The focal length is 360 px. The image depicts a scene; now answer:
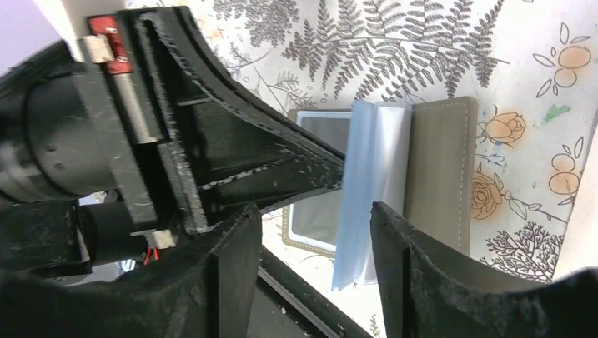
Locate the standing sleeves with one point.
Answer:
[369, 196]

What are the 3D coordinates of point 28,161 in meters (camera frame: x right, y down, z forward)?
(-0.112, -0.003, 0.154)

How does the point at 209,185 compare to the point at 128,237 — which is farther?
the point at 128,237

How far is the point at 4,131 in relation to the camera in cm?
15.1

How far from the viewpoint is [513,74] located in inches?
7.16

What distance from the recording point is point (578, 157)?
0.538ft

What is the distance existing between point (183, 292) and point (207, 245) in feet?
0.111

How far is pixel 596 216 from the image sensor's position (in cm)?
15.9

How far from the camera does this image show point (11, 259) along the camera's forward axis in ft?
0.951

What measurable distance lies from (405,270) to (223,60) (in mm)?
292

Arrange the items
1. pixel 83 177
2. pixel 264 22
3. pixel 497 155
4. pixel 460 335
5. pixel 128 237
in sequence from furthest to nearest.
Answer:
pixel 128 237 → pixel 264 22 → pixel 497 155 → pixel 83 177 → pixel 460 335

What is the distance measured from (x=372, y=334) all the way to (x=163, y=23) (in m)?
0.217

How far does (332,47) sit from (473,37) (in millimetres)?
96

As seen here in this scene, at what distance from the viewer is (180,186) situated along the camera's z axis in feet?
0.531

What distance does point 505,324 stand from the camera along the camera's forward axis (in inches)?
1.79

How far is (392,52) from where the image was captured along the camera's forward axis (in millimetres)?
225

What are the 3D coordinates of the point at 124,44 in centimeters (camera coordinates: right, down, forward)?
(-6.4, -4.6, 13.4)

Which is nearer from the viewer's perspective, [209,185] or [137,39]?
[137,39]
